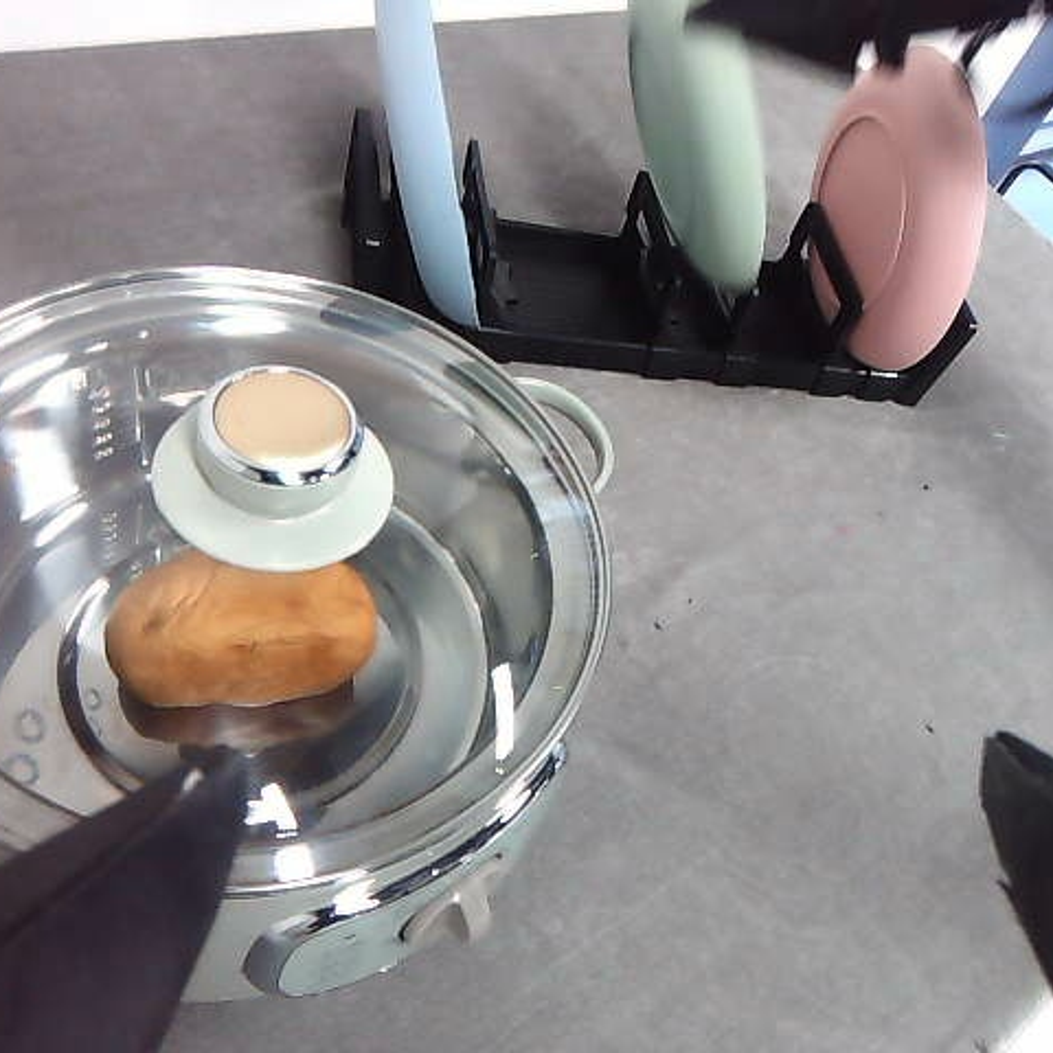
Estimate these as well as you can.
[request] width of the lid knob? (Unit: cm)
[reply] 6.0 centimeters
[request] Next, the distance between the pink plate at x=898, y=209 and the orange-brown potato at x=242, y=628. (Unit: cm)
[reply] 44.4 centimeters
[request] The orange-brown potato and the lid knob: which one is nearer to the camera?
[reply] the lid knob
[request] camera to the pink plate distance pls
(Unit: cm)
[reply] 59.6 centimeters
